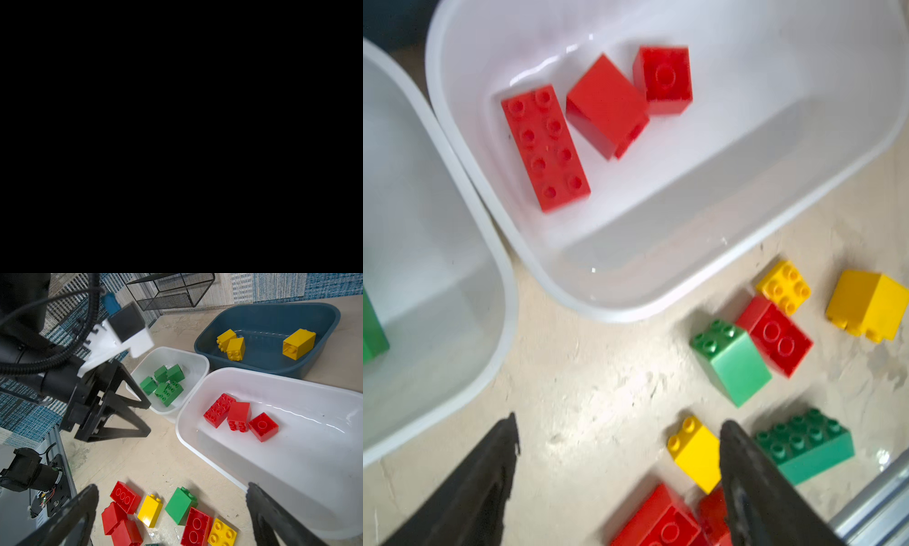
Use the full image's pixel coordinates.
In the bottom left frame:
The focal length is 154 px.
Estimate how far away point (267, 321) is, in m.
0.35
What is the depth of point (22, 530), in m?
0.43
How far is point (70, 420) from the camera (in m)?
0.17
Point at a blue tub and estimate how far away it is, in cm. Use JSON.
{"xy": [264, 317], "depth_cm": 35.4}
